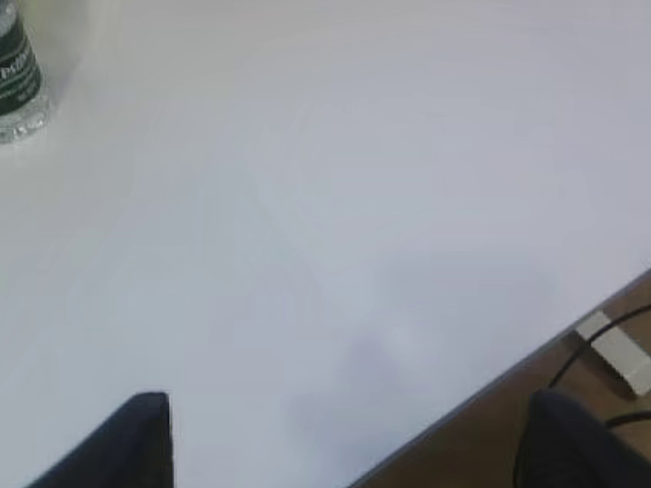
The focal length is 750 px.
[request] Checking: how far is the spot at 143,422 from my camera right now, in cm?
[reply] Looks like 10.4 centimeters.
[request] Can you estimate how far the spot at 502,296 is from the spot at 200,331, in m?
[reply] Best guess: 0.175 meters.
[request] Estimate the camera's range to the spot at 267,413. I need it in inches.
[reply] I'd say 15.6 inches.
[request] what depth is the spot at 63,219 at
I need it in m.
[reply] Maybe 0.462 meters.
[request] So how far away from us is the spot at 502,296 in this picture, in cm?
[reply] About 44.0 centimeters from the camera.
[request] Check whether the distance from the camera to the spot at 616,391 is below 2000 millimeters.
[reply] yes
